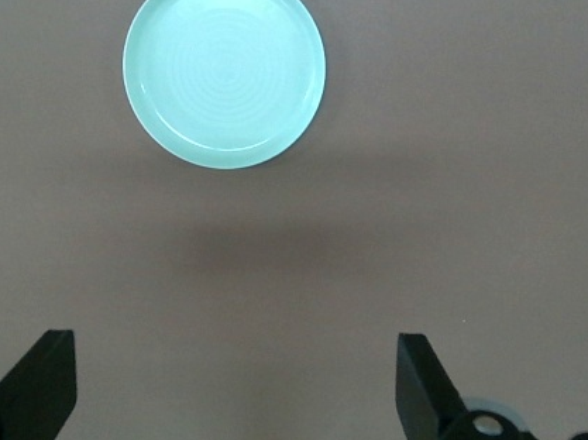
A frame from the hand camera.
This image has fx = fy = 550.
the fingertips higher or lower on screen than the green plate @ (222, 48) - lower
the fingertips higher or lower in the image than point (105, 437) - higher
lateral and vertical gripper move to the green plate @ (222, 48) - left: 4 cm, up: 11 cm
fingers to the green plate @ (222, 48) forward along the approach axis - 35 cm
